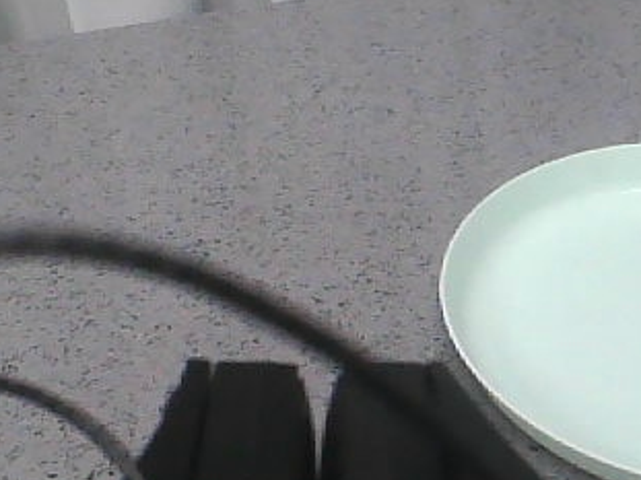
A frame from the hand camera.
The surface at (262,217) nearer to the lens than the surface at (518,415)? True or false?
false
The surface at (145,384) — depth? I need it in inches.
approx. 15.3 inches
What's the 3D distance the surface at (145,384) to the surface at (427,402)? I need it in inches.
approx. 11.7 inches
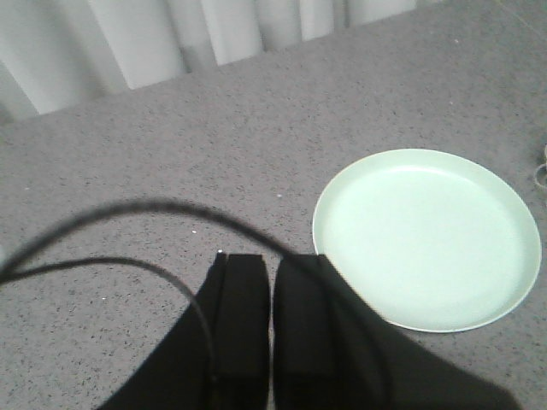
The surface at (379,60) nearer to the lens than the surface at (373,134)? True or false?
false
The surface at (220,391) — depth? I need it in inches.
approx. 2.9 inches
What's the 3D distance the surface at (488,172) to the surface at (316,329)? I need it in inches.
approx. 14.0 inches
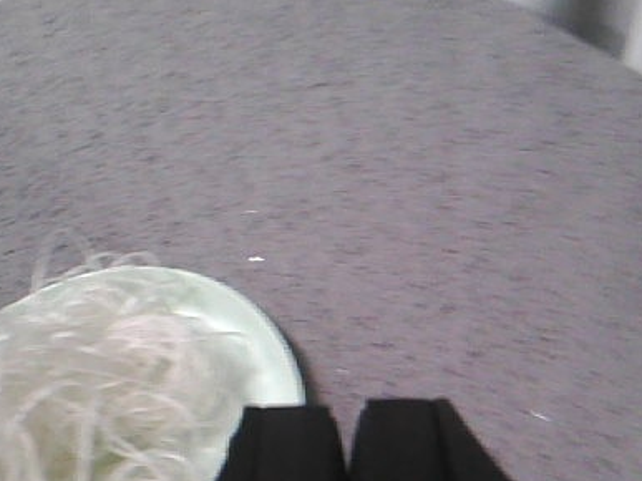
The surface at (412,128) nearer to the lens than the surface at (423,352)? True or false?
false
The surface at (375,367) — depth? I need it in inches.
approx. 15.0 inches
What's the 3D distance the surface at (412,128) to the surface at (191,233)? I need it in inches.
approx. 5.4 inches
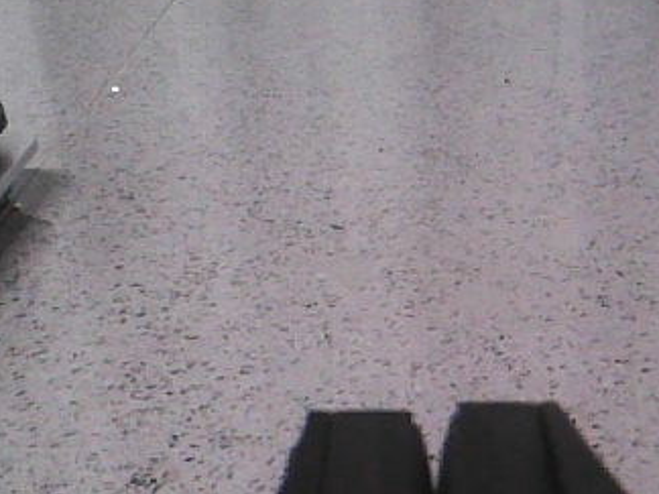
The surface at (19,196) nearer to the lens than the surface at (232,415)? True or false?
false
The surface at (13,147) — depth? I need it in inches.
approx. 15.0 inches
What's the 3D distance the surface at (241,354) to the surface at (19,196)? I need it in inches.
approx. 6.0 inches
